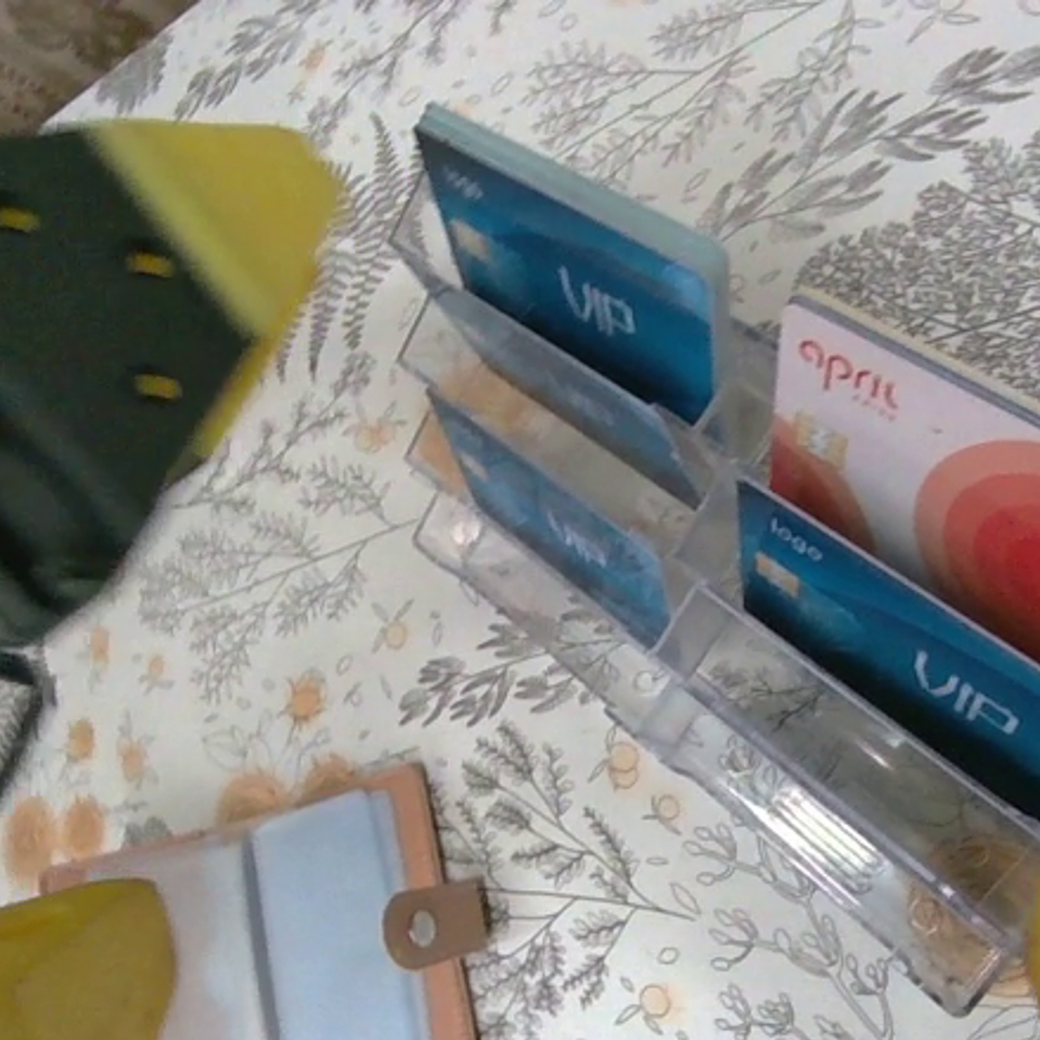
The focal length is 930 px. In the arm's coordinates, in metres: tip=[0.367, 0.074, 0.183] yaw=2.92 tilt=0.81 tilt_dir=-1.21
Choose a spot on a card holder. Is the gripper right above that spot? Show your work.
Card holder: at (901, 839)
Going straight down, the gripper lands at: (925, 821)
Gap right in the image ≈ -0.006 m
Gap up in the image ≈ -0.004 m
Image right, in the arm's axes = (cos(yaw), sin(yaw)) = (cos(2.92), sin(2.92)) = (-0.976, 0.220)
Image up, in the arm's axes = (-sin(yaw), cos(yaw)) = (-0.220, -0.976)
Move = gap right × image right + gap up × image up = -0.006 × (-0.976, 0.220) + (-0.004) × (-0.220, -0.976) = (0.007, 0.003) m
Goal = tip + move = (0.367, 0.074) + (0.007, 0.003) = (0.374, 0.077) m
Distance to move = √(0.007² + 0.003²) = 0.008 m
Lined up (within 0.02 m)? 0.008 < 0.02, so yes
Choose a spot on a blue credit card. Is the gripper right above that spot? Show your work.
Blue credit card: at (1026, 735)
Going straight down, the gripper lands at: (925, 821)
Gap right in the image ≈ 0.033 m
Gap up in the image ≈ 0.019 m
Image right, in the arm's axes = (cos(yaw), sin(yaw)) = (cos(2.92), sin(2.92)) = (-0.976, 0.220)
Image up, in the arm's axes = (-sin(yaw), cos(yaw)) = (-0.220, -0.976)
Move = gap right × image right + gap up × image up = 0.033 × (-0.976, 0.220) + 0.019 × (-0.220, -0.976) = (-0.036, -0.011) m
Goal = tip + move = (0.367, 0.074) + (-0.036, -0.011) = (0.331, 0.063) m
Distance to move = √((-0.036)² + (-0.011)²) = 0.038 m
Lined up (within 0.02 m)? 0.038 ≥ 0.02, so no
